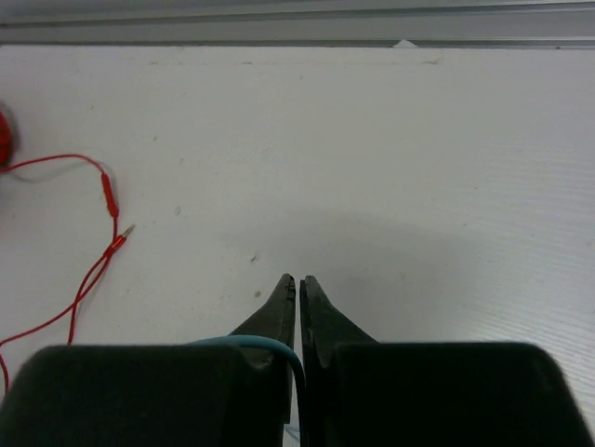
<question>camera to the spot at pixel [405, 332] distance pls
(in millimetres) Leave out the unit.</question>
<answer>232</answer>
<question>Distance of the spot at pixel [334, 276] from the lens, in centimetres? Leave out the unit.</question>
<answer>25.7</answer>
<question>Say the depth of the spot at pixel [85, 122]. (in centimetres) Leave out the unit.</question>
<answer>39.0</answer>
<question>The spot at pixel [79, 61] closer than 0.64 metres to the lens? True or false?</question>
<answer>true</answer>
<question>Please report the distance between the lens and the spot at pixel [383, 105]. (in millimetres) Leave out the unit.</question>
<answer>271</answer>
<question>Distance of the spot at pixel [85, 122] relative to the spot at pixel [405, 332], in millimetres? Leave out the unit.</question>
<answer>384</answer>
